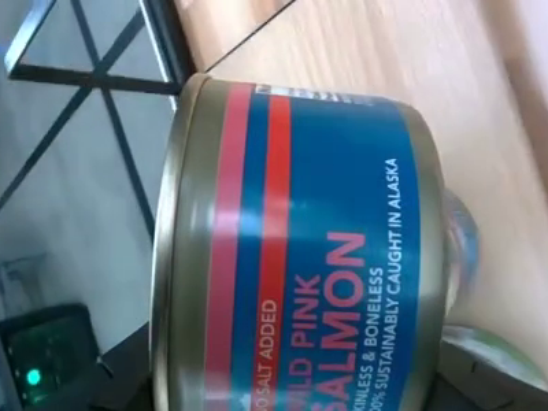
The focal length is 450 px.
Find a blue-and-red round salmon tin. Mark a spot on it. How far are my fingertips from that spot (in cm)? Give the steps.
Where the fingertips would meet: pixel (268, 328), depth ~ 11.0 cm
Blue-and-red round salmon tin: pixel (299, 260), depth ~ 6.7 cm
Forward = object depth - fingertip depth = 6.7 - 11.0 = -4.3 cm
Right of the fingertips ~ 0.1 cm
Down from the fingertips ~ -1.8 cm
Distance = sqrt(forward**2 + right**2 + down**2) = sqrt((-4.3)**2 + 0.1**2 + (-1.8)**2) = 4.7 cm
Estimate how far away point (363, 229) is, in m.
0.07
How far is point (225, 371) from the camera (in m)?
0.07
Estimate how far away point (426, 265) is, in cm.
6.8
